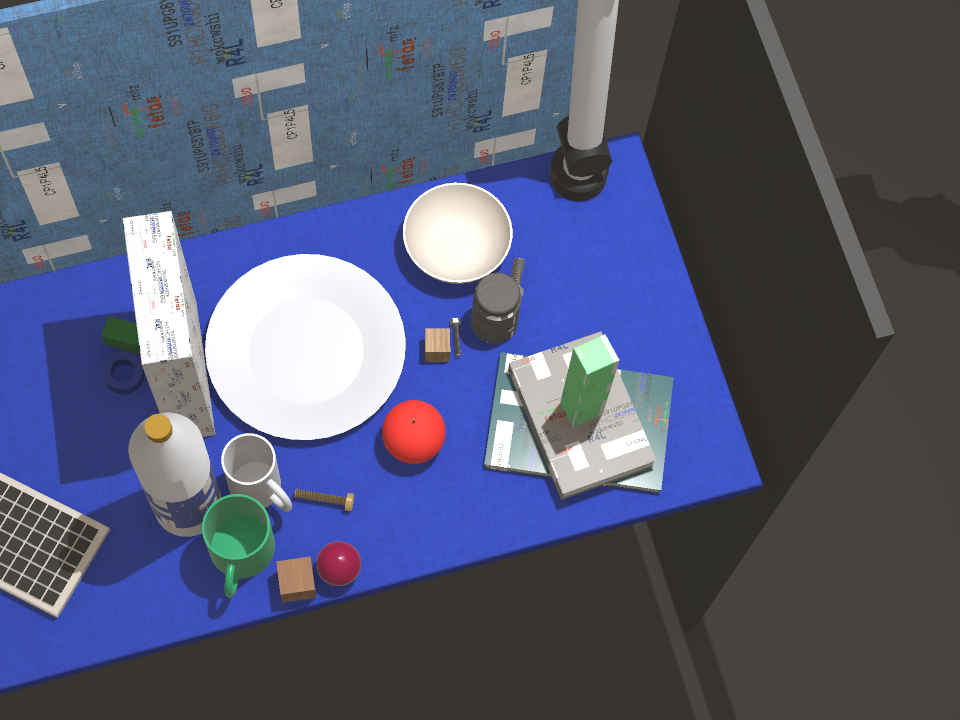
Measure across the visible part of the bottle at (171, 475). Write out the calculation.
Real size ≈ 8.3 cm
Opposite edges: (143, 487), (209, 461)
Size in pixels = √((209 − 143)² + (487 − 461)²) = 71 px
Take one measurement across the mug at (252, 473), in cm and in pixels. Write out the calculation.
Real size ≈ 10.0 cm
Opposite edges: (240, 435), (263, 506)
Size in pixels = √((263 − 240)² + (506 − 435)²) = 75 px
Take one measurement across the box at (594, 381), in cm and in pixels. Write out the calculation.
Real size ≈ 5.5 cm
Opposite edges: (567, 375), (610, 385)
Size in pixels = √((610 − 567)² + (385 − 375)²) = 44 px
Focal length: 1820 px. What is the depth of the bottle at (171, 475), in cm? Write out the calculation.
Distance from the camera = focal length × real size / size in pixels = 1820 × 8.3 / 71 = 212.8 cm
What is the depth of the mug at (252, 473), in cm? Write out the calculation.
Distance from the camera = focal length × real size / size in pixels = 1820 × 10.0 / 75 = 242.7 cm
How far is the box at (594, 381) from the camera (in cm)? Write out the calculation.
Distance from the camera = focal length × real size / size in pixels = 1820 × 5.5 / 44 = 227.5 cm
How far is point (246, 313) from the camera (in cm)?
245.2
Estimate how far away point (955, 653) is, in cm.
321.7
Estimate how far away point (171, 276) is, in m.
2.165
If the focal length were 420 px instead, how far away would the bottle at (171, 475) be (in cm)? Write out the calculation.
Distance from the camera = focal length × real size / size in pixels = 420 × 8.3 / 71 = 49.1 cm
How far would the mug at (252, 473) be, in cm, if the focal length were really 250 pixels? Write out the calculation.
Distance from the camera = focal length × real size / size in pixels = 250 × 10.0 / 75 = 33.3 cm
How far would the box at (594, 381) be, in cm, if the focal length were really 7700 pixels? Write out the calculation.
Distance from the camera = focal length × real size / size in pixels = 7700 × 5.5 / 44 = 962.5 cm
